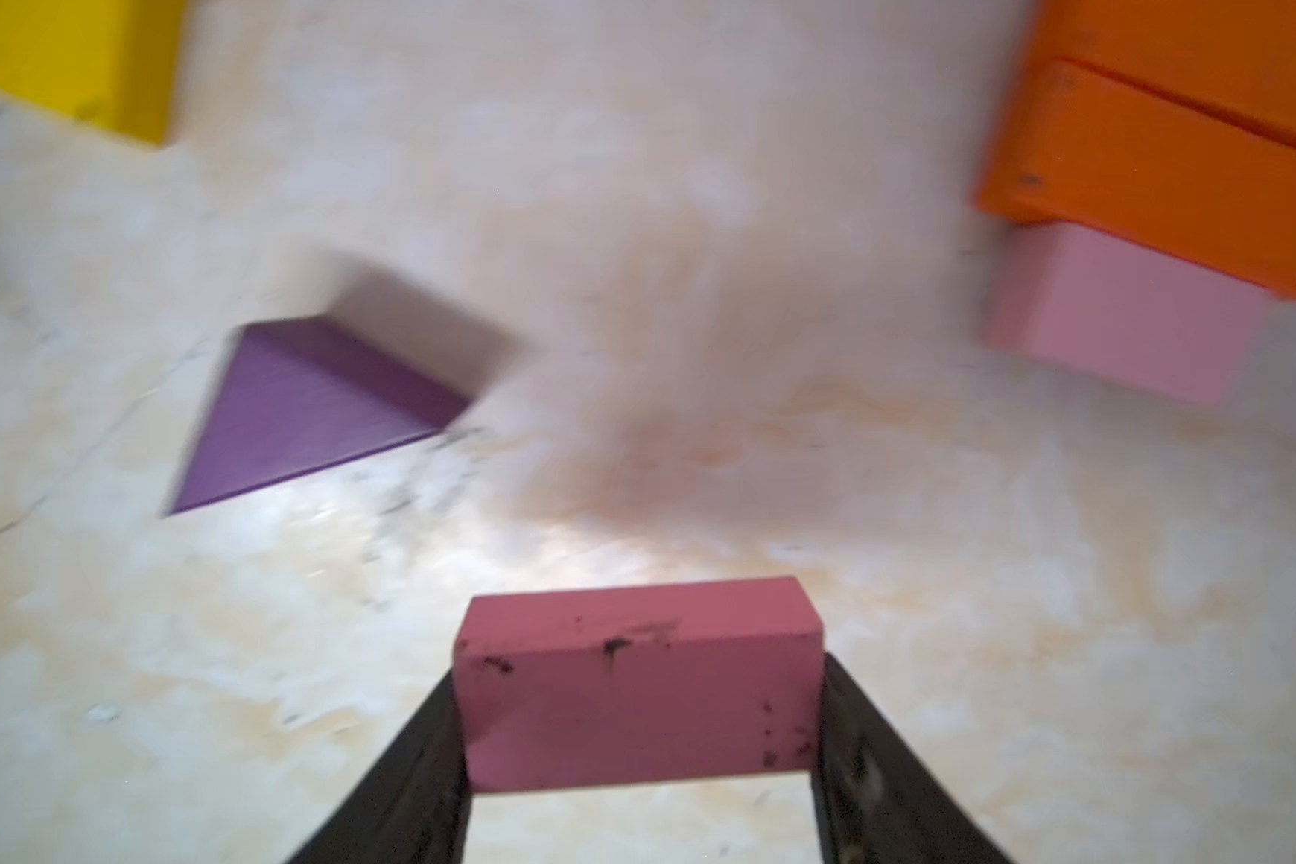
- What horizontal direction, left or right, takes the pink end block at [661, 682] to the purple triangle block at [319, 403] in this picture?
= left
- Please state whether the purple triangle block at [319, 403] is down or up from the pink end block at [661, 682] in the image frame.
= up
